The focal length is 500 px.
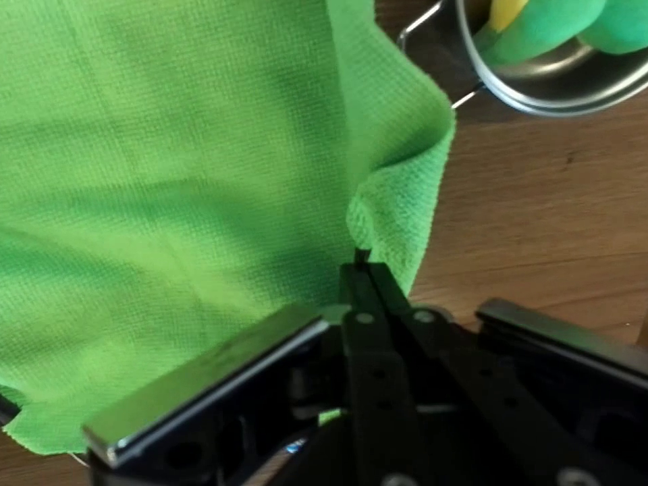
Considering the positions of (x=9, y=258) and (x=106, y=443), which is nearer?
(x=106, y=443)

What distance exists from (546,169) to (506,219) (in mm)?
28

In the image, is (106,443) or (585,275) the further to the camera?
(585,275)

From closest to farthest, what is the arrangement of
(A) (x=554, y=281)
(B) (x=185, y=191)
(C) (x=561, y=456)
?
1. (C) (x=561, y=456)
2. (B) (x=185, y=191)
3. (A) (x=554, y=281)

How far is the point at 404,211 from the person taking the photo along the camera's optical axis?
163 millimetres

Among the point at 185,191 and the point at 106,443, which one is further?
the point at 185,191

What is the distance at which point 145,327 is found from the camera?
0.206 metres

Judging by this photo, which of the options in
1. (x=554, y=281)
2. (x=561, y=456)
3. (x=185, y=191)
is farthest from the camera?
(x=554, y=281)

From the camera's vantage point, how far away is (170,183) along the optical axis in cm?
18.8

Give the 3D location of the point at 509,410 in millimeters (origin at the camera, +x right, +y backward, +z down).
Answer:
(32, -88, 29)

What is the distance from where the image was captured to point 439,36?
19.0 centimetres

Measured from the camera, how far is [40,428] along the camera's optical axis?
8.38 inches

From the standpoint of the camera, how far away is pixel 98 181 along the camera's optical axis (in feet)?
0.591

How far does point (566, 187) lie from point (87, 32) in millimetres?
212

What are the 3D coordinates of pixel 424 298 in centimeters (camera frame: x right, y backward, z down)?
(5.0, -25.2, 2.7)

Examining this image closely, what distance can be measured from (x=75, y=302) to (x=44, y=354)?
27 millimetres

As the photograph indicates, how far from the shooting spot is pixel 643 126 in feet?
0.761

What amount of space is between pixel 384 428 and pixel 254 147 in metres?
0.133

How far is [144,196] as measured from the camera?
0.187 meters

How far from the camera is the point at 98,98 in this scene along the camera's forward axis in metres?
0.169

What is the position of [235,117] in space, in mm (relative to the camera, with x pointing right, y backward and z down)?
(-33, -184, -47)

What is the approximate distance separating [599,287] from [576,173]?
0.073 meters

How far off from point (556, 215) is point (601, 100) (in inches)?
2.41
